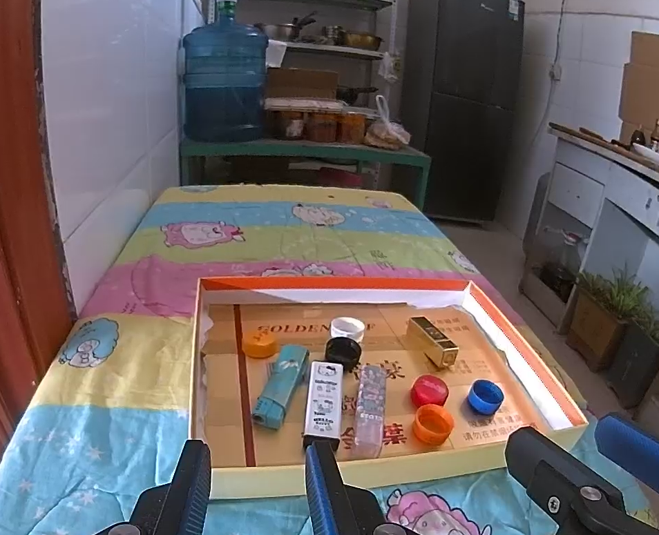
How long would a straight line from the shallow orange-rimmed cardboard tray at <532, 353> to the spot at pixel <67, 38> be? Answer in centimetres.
~53.4 centimeters
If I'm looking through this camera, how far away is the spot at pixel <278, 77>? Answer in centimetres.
~132.2 centimeters
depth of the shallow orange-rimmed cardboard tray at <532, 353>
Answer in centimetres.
~35.9 centimeters
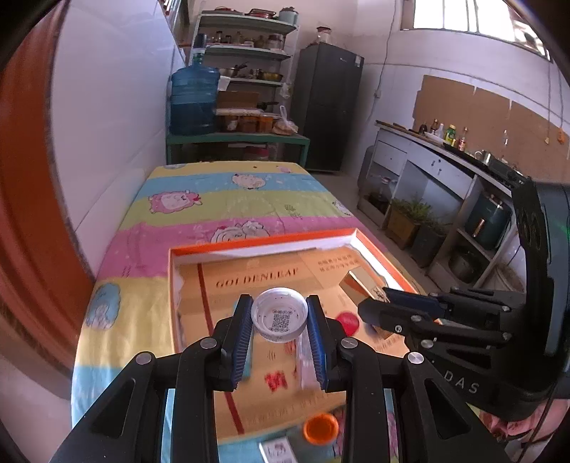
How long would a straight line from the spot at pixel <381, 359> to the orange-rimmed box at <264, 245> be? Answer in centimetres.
~25.3 centimeters
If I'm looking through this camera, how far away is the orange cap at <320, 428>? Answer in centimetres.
~14.2 centimeters
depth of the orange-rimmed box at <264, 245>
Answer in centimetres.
~31.0 centimeters
